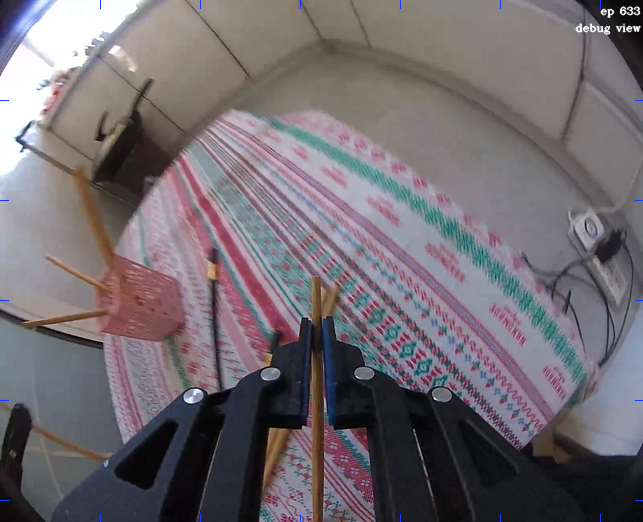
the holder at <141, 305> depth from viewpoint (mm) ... 226
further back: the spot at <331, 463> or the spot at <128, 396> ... spot at <128, 396>
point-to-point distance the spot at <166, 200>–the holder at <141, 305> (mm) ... 255
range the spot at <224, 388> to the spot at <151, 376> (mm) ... 163
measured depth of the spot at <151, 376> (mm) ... 280
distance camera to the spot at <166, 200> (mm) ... 396
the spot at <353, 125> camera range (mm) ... 647
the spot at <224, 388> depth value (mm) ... 225
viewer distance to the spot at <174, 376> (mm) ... 261
